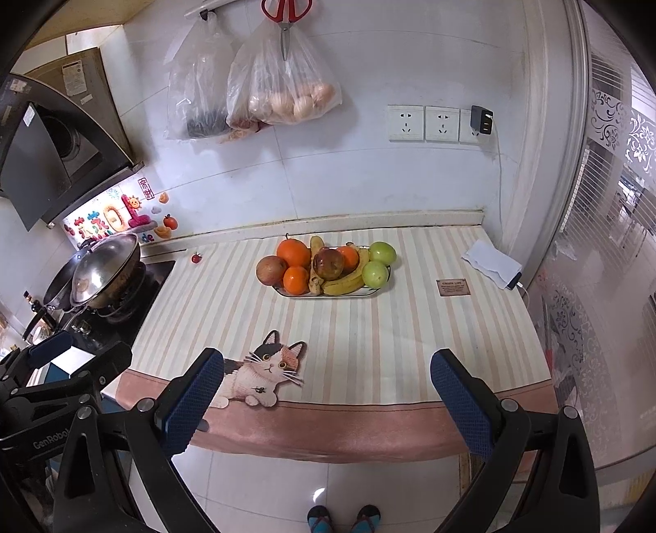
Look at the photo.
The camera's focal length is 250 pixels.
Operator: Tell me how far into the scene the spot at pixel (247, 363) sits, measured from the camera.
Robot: It's about 46.7 cm away.
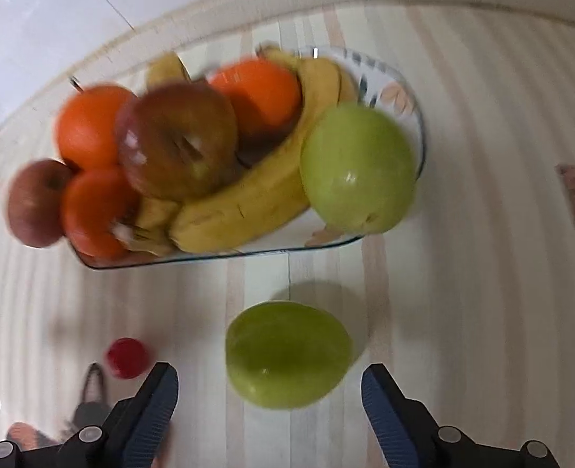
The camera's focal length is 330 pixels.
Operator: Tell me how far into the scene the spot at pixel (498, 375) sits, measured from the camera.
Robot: It's about 14.2 cm away.
